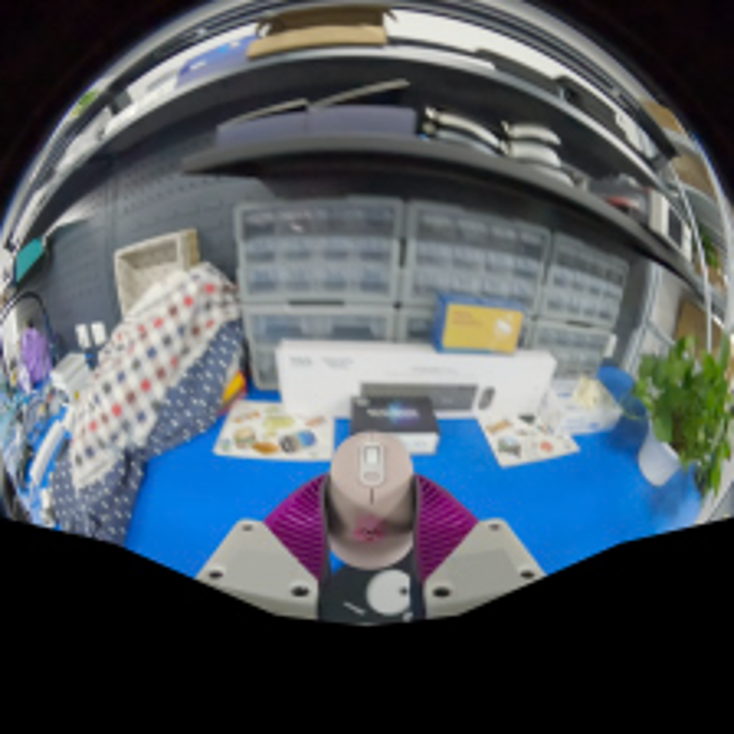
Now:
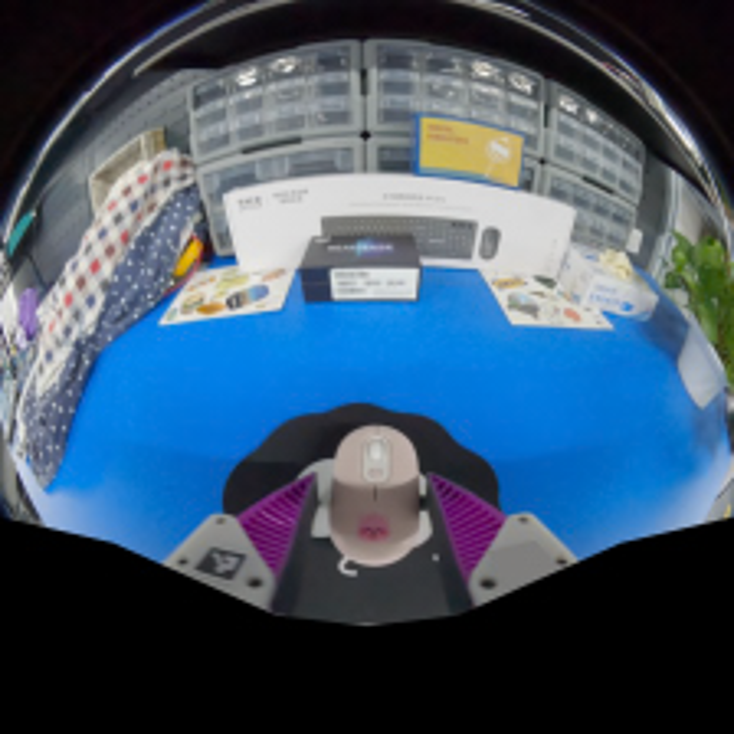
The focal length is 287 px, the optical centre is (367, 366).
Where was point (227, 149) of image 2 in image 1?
[275, 296]
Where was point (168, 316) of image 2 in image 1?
[222, 446]
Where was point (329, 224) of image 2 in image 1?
[366, 387]
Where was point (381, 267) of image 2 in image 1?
[410, 432]
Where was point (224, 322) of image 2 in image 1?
[280, 464]
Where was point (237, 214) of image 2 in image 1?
[288, 368]
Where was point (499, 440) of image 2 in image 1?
hidden
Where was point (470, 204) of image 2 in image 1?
[475, 372]
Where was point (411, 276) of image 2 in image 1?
[431, 439]
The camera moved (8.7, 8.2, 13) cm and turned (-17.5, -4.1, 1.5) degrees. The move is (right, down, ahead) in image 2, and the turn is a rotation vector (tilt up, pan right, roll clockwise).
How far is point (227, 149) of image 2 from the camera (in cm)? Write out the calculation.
In image 1: (275, 296)
Lens distortion: too large to triangulate
Estimated depth ≈ 31.5 cm
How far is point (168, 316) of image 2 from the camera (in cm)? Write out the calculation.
In image 1: (222, 446)
Lens distortion: too large to triangulate
Estimated depth ≈ 36.3 cm
